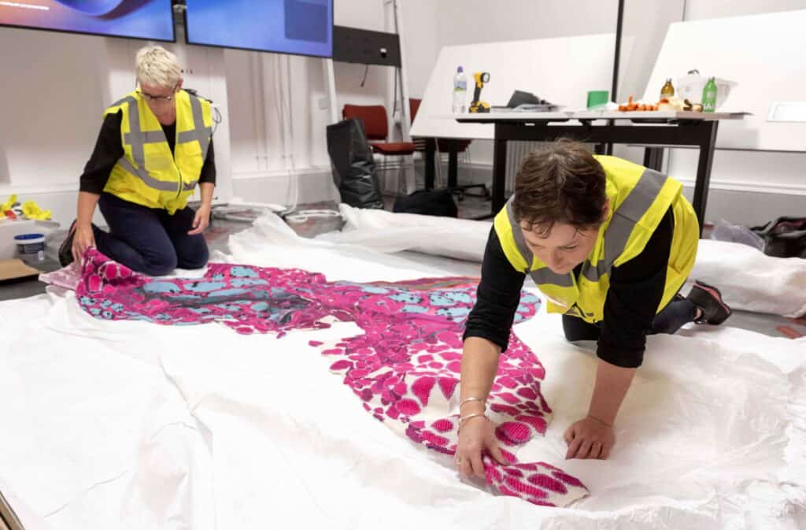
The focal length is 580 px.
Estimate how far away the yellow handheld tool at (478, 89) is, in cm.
333.4
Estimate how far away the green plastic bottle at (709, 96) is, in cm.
276.6
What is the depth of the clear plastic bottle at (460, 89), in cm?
365.6
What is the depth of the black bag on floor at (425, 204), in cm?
342.2
